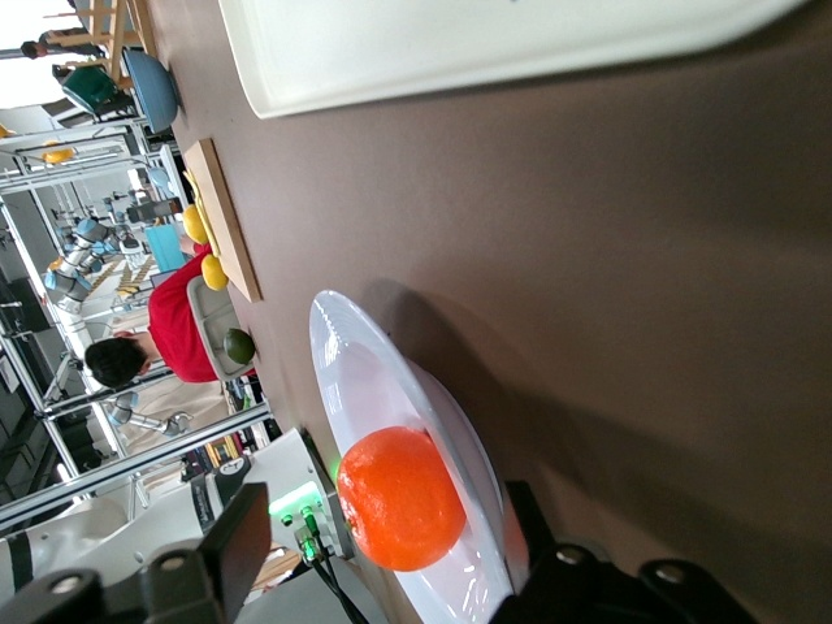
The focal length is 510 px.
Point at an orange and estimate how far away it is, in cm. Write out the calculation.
Location: (399, 501)
Endpoints: (371, 435), (426, 565)
Size in the image = √((426 − 371)² + (565 − 435)²) = 141 px
True size ≈ 6.6 cm
Distance = focal length × true size / size in the image = 510 × 6.6 / 141 = 23.9 cm
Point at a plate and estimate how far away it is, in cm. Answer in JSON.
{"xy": [373, 390], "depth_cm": 31.3}
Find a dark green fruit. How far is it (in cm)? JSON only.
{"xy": [238, 345], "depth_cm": 114.5}
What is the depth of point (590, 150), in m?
0.12
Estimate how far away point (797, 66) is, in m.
0.08
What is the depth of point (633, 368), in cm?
13.6
